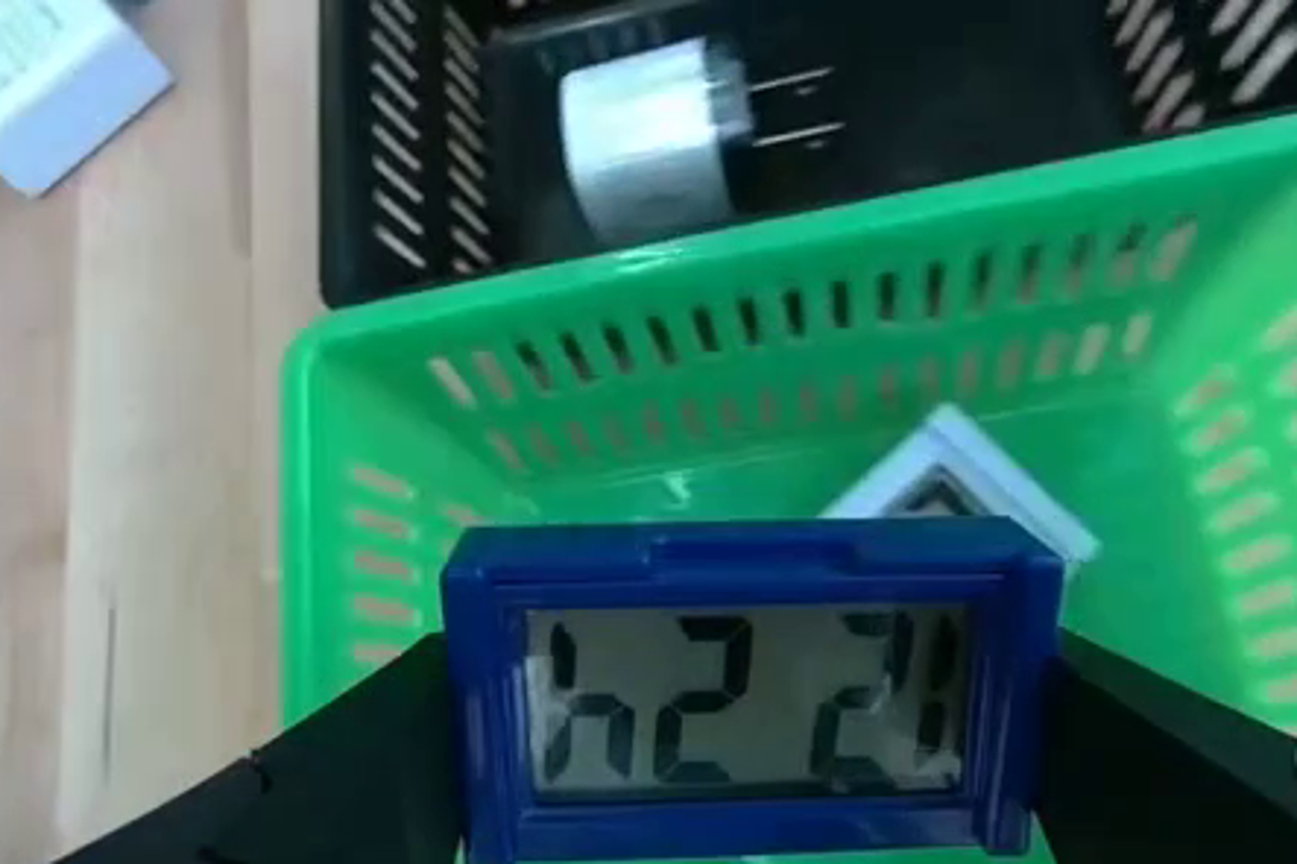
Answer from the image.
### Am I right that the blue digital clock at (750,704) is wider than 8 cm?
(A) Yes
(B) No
B

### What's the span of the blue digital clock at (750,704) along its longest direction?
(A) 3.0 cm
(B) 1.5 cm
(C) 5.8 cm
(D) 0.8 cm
C

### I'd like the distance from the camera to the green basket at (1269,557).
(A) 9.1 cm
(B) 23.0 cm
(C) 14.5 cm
C

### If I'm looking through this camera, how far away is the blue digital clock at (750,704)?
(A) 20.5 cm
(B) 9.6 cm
B

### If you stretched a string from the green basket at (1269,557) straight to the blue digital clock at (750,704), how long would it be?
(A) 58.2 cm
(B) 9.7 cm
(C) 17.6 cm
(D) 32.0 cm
B

